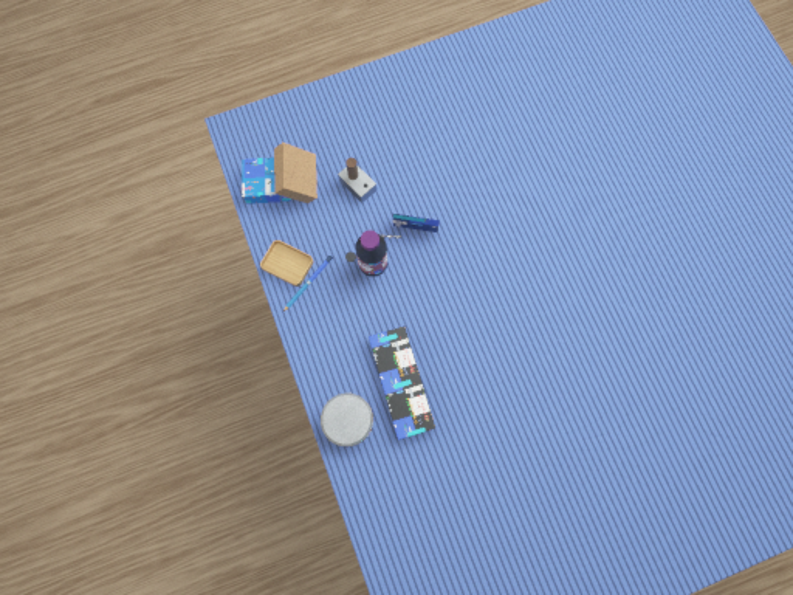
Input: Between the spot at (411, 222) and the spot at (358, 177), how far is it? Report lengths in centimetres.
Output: 13
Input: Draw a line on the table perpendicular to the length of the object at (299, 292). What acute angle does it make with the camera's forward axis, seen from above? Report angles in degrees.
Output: 51
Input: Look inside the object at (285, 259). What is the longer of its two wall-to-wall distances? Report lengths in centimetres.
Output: 8
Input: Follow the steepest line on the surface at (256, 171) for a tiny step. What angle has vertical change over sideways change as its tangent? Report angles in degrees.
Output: 0
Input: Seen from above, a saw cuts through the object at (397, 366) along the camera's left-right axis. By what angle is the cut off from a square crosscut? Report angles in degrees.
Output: 15
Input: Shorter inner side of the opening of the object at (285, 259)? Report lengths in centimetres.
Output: 6
